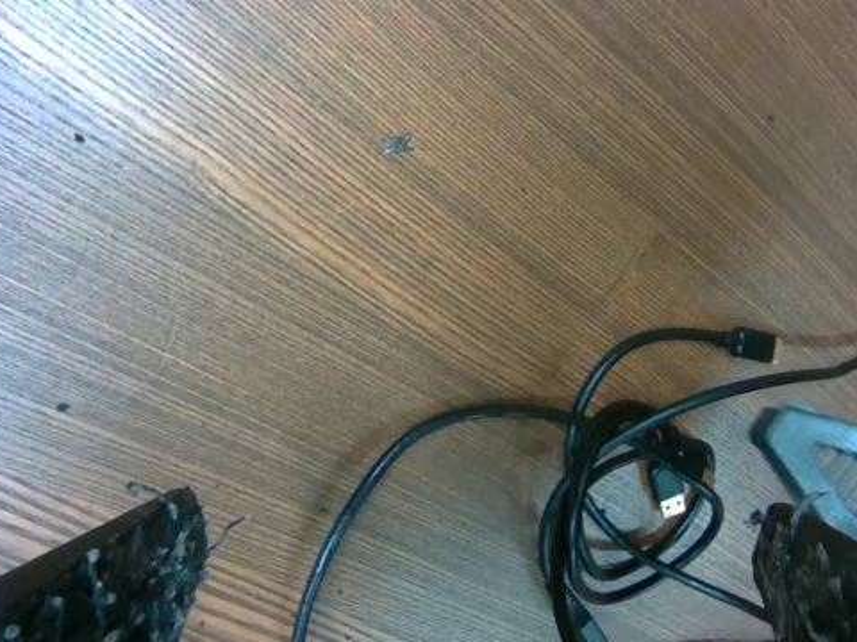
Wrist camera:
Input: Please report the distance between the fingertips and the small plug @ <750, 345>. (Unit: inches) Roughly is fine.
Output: 9 inches.
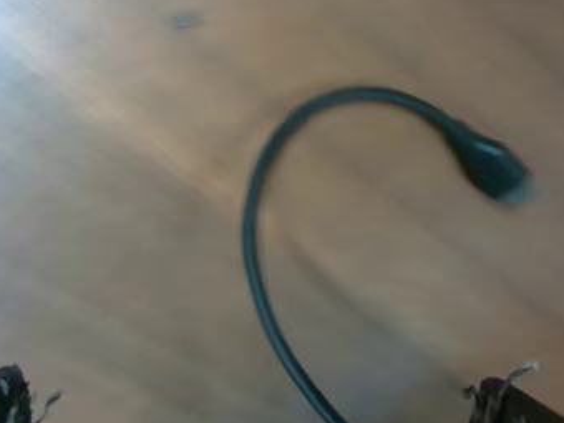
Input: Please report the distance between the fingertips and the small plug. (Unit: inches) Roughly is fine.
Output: 8 inches.
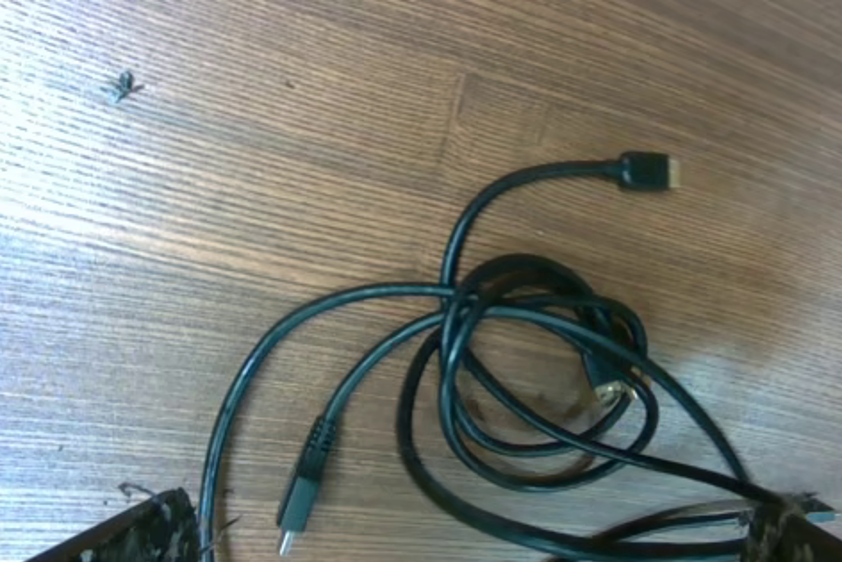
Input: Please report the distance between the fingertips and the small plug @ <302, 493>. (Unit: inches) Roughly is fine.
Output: 6 inches.
